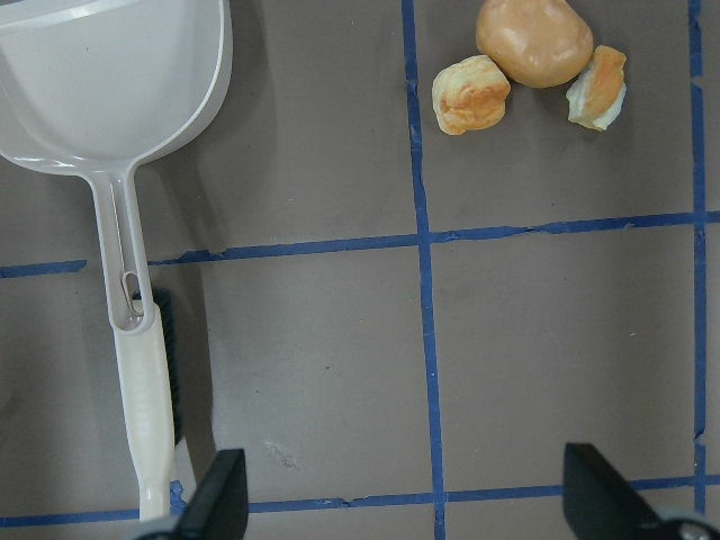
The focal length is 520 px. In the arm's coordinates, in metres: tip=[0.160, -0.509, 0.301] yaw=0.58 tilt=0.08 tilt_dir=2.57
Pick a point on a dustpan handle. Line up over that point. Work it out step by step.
Dustpan handle: pixel (114, 188)
Spot straight below the gripper: (387, 320)
Offset right in the picture ~ -0.209 m
Offset up in the picture ~ 0.114 m
Picture right, in the arm's axes = (cos(yaw), sin(yaw)) = (cos(0.58), sin(0.58)) = (0.836, 0.548)
Picture up, in the arm's axes = (-sin(yaw), cos(yaw)) = (-0.548, 0.836)
Move = offset right * picture right + offset up * picture up = -0.209 * (0.836, 0.548) + 0.114 * (-0.548, 0.836) = (-0.237, -0.019) m
Goal = tip + move = (0.160, -0.509) + (-0.237, -0.019) = (-0.077, -0.528) m
Distance to move = sqrt((-0.237)**2 + (-0.019)**2) = 0.238 m
Lined up before moving (within 0.02 m)? 0.238 >= 0.02, so no
